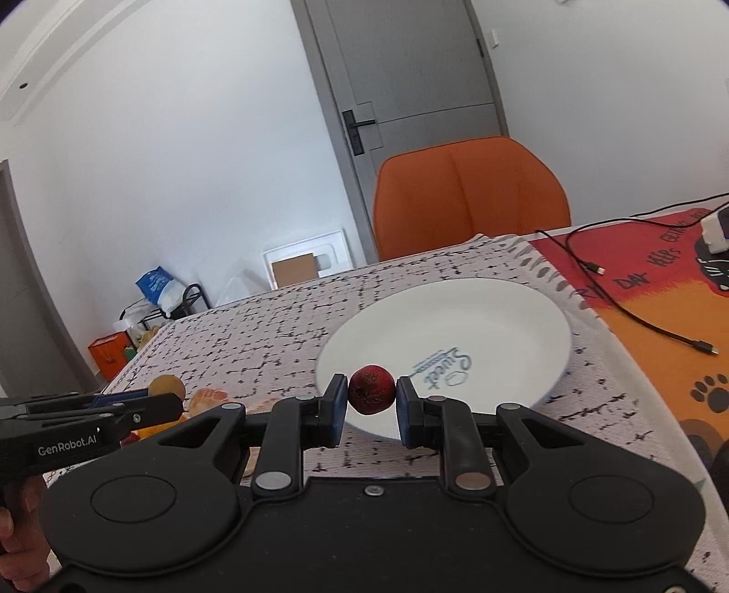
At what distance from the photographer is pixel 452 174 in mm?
748

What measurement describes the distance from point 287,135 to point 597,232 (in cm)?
149.3

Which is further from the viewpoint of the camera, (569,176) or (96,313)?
(96,313)

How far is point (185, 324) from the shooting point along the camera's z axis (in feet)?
1.85

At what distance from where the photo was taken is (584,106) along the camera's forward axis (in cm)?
76.7

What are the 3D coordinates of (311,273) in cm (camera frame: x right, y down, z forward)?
(-31.9, -14.8, 174.6)

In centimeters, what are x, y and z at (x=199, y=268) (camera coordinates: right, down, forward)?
(-101.6, -19.9, 180.3)

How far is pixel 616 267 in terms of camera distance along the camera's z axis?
13.46 inches

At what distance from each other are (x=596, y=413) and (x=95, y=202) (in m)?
2.53

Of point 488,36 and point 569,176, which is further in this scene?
point 488,36

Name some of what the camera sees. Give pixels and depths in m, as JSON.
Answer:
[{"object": "white plate", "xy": [455, 310], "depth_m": 0.320}]

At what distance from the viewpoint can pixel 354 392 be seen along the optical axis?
12.0cm

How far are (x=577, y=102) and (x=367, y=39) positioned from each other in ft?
3.42

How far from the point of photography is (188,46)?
1.24 m

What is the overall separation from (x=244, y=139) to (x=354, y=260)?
34.06 inches

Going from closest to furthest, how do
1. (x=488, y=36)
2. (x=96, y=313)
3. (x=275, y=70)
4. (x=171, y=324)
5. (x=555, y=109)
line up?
(x=171, y=324) < (x=555, y=109) < (x=488, y=36) < (x=275, y=70) < (x=96, y=313)

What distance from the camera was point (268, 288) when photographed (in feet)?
5.92

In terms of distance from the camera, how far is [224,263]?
1790mm
